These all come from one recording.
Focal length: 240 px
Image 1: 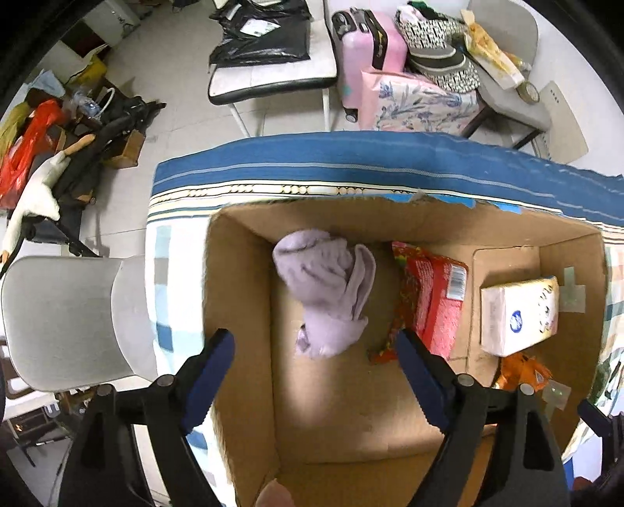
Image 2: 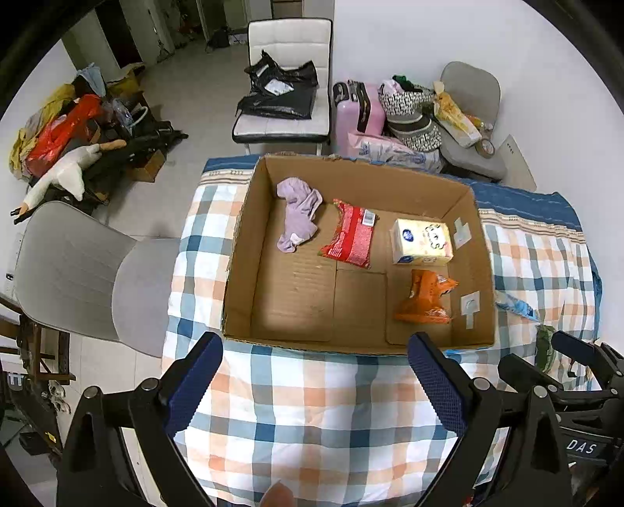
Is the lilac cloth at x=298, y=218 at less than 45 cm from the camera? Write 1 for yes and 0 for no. 1
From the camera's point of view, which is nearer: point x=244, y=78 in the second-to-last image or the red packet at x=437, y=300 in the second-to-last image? the red packet at x=437, y=300 in the second-to-last image
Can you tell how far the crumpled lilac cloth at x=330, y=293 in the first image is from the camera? 14.2 cm
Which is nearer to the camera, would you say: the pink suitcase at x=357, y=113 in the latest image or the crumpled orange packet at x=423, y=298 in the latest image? the crumpled orange packet
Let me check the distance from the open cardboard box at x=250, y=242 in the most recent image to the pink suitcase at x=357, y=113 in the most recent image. 90.3 cm
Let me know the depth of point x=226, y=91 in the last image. 166.1 cm
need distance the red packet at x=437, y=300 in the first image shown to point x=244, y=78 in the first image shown 80.0 cm
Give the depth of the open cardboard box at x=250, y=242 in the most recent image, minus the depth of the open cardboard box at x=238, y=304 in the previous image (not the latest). 16.9 cm
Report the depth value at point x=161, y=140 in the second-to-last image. 104.5 cm
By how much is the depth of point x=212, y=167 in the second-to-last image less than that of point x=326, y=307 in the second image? 11.8 cm
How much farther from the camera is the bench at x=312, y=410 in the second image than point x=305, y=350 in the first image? 9.4 cm
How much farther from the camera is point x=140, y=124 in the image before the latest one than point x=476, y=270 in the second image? 71.1 cm
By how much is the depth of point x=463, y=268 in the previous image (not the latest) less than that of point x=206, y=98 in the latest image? 145.6 cm
